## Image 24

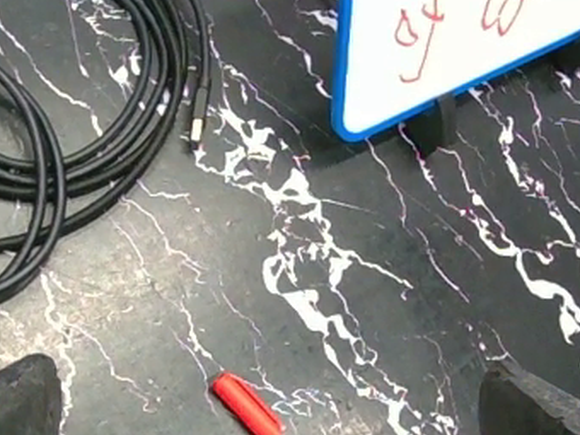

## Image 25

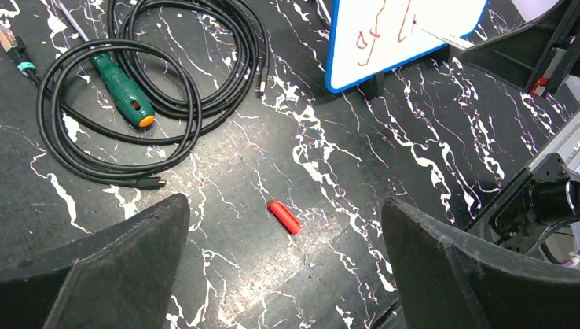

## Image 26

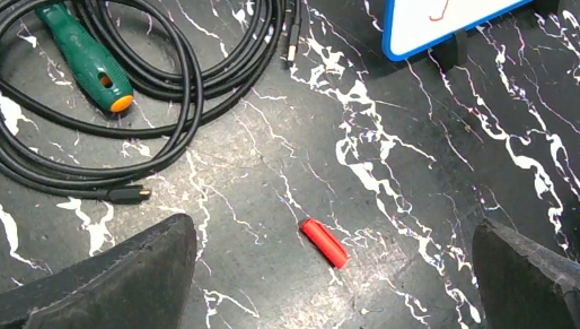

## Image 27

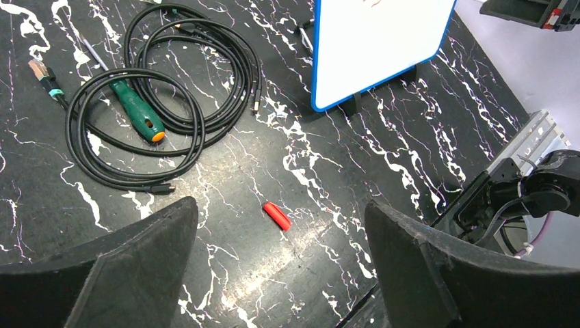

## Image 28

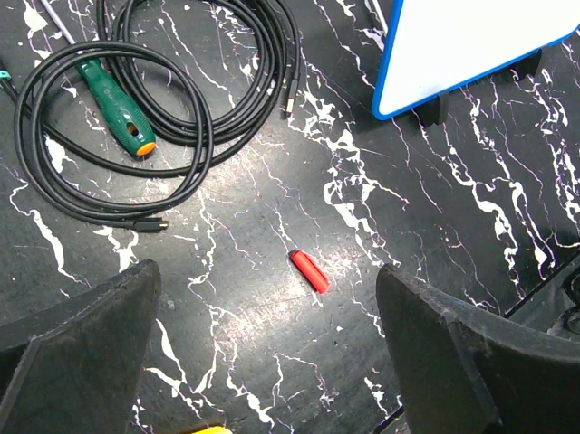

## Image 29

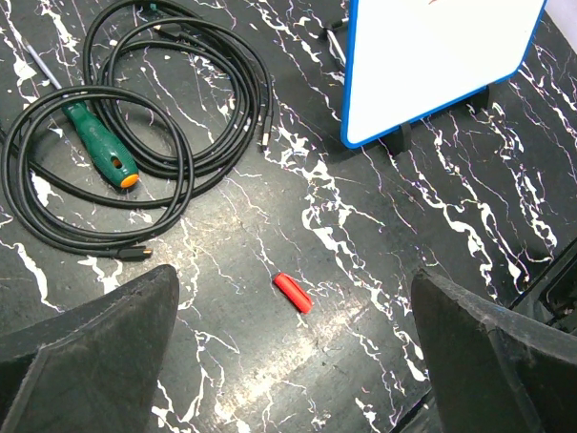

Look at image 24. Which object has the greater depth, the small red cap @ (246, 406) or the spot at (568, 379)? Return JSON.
{"estimate": "spot at (568, 379)"}

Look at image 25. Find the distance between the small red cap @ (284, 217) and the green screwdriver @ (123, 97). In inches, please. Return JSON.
{"estimate_in": 8}

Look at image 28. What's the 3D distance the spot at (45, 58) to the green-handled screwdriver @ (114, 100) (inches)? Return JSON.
{"estimate_in": 2}

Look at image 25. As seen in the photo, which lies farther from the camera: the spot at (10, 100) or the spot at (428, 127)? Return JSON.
{"estimate": "spot at (428, 127)"}

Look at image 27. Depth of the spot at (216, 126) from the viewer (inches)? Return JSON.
{"estimate_in": 15}

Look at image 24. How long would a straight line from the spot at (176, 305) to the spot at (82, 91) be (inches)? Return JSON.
{"estimate_in": 5}

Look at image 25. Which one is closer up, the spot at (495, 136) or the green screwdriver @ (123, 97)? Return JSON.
{"estimate": "green screwdriver @ (123, 97)"}

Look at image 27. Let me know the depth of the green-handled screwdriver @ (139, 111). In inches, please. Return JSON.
{"estimate_in": 13}

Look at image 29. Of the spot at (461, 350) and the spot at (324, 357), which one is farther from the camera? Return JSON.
{"estimate": "spot at (324, 357)"}

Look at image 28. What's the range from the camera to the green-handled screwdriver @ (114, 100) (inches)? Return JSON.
{"estimate_in": 11}

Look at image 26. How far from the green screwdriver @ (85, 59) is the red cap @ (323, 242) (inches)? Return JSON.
{"estimate_in": 8}

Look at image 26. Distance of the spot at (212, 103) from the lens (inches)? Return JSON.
{"estimate_in": 15}

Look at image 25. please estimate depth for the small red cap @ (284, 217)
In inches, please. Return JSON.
{"estimate_in": 14}

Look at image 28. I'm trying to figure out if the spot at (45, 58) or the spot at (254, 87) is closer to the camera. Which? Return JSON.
{"estimate": "spot at (45, 58)"}

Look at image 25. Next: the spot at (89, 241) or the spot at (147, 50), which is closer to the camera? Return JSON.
{"estimate": "spot at (89, 241)"}

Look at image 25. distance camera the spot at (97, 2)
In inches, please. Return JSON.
{"estimate_in": 14}

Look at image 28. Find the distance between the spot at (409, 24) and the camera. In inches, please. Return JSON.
{"estimate_in": 12}

